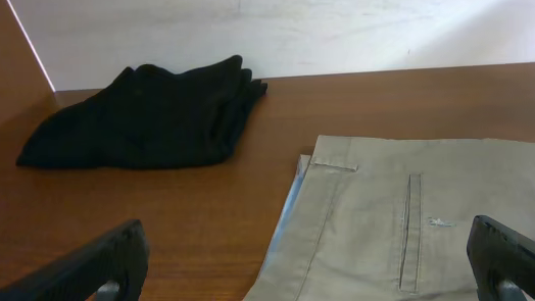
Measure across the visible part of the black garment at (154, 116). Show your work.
Physical size ≈ 30.3 cm
Edges: (38, 127), (251, 107)
Apparent size = sqrt((251 - 38)^2 + (127 - 107)^2) = 214 px
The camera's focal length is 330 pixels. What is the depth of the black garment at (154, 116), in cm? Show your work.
Depth = focal length * physical size / apparent size = 330 * 30.3 / 214 = 46.7 cm
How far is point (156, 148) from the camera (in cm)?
42.0
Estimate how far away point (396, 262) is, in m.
0.276
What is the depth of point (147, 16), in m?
0.589
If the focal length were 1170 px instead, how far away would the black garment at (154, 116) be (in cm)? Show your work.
Depth = focal length * physical size / apparent size = 1170 * 30.3 / 214 = 165.7 cm
